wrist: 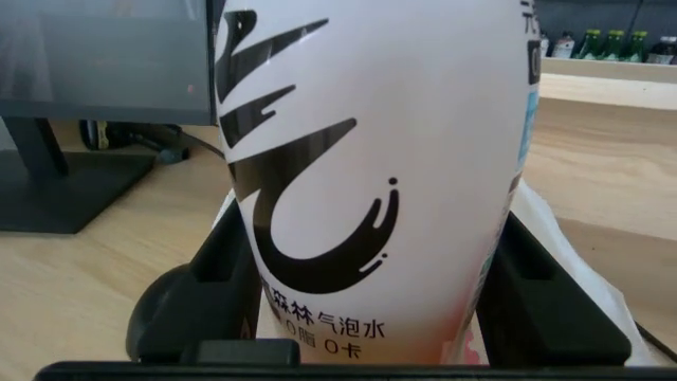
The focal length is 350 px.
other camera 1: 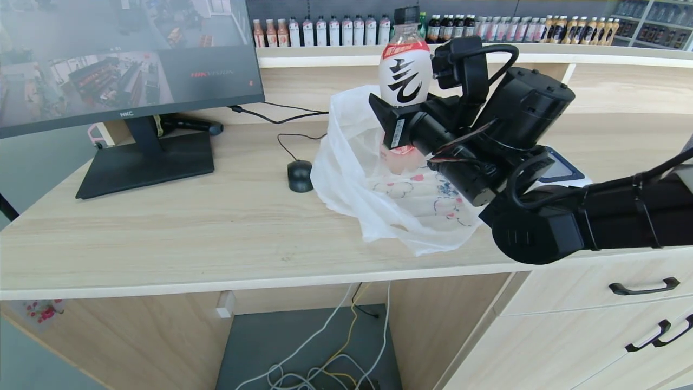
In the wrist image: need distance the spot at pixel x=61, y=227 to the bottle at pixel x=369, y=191 About 41 cm.
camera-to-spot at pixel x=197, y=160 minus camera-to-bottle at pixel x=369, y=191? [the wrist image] About 47 cm.
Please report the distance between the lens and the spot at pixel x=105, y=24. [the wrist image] Close to 35 cm.
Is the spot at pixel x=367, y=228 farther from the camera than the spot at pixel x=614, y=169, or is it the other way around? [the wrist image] The spot at pixel x=614, y=169 lies farther out.
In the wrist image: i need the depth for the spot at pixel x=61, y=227 Roughly 36 cm from the viewpoint.
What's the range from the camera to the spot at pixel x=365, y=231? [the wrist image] It's 7 cm away.
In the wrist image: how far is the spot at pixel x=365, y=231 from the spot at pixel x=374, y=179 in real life Somewhere around 1 cm.
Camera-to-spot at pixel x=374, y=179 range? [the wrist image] Around 6 cm.
